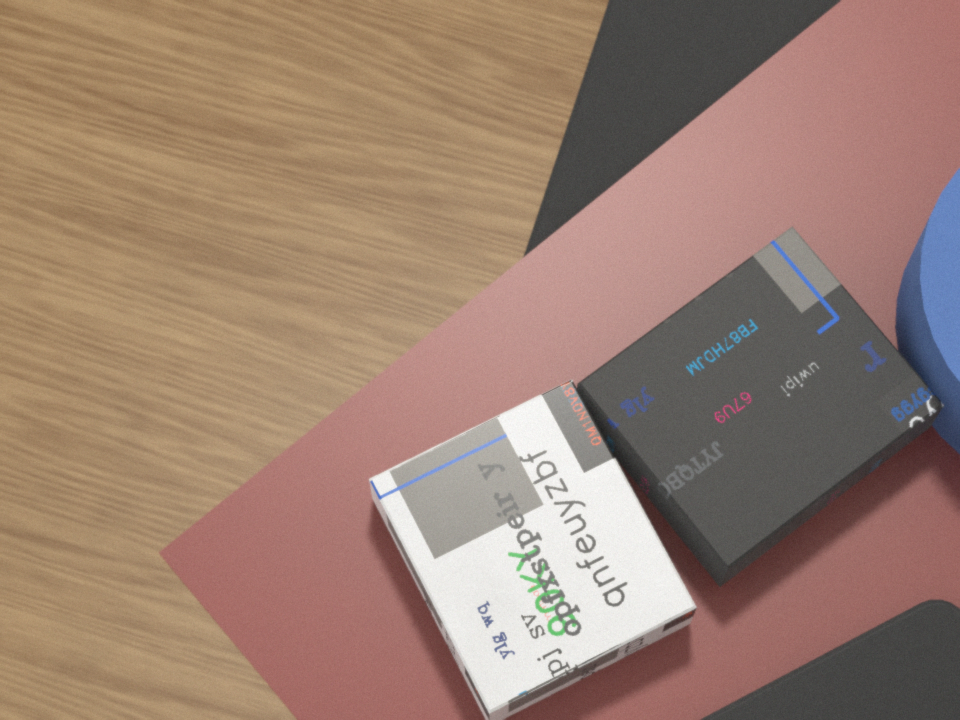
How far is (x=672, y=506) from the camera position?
2.463 ft

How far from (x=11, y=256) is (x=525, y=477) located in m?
1.008

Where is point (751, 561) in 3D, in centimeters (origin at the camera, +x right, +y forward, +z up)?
(8.5, 76.3, -6.3)

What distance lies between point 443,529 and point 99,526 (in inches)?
36.37

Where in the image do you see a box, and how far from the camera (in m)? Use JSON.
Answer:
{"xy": [757, 405], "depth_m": 0.755}

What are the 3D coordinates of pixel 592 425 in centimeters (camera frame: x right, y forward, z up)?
(3.5, 75.4, -2.0)

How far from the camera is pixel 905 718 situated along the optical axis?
0.744 metres

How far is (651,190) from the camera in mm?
806

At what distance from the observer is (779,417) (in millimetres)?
754

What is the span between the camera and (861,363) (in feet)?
2.490

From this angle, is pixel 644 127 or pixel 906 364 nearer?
pixel 906 364

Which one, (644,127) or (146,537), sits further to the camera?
(146,537)

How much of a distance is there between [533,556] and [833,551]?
0.099 m

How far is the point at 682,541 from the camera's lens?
770 millimetres

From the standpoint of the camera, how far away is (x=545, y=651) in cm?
73.3

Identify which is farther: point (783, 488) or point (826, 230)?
point (826, 230)

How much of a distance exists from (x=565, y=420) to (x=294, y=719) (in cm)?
87.9

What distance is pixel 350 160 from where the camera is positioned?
1.712 metres
